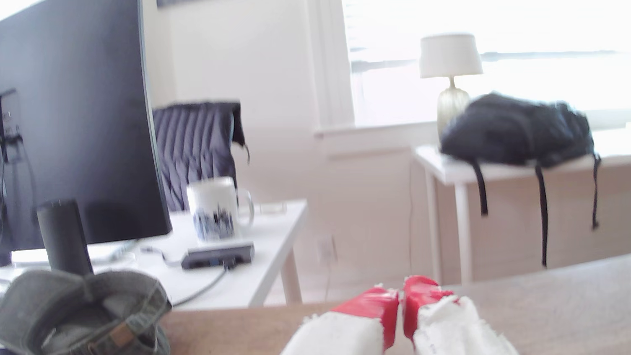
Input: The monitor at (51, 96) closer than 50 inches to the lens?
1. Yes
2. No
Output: 1. Yes
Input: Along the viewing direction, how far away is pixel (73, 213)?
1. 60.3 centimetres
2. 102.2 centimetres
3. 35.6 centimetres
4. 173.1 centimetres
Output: 1. 60.3 centimetres
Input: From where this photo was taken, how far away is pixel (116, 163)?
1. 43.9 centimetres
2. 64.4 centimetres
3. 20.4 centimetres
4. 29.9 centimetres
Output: 2. 64.4 centimetres
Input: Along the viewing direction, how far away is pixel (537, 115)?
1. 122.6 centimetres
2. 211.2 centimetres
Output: 1. 122.6 centimetres
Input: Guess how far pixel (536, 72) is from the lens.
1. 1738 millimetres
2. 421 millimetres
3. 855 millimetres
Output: 1. 1738 millimetres
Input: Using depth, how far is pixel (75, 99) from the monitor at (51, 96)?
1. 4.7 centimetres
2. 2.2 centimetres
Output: 1. 4.7 centimetres
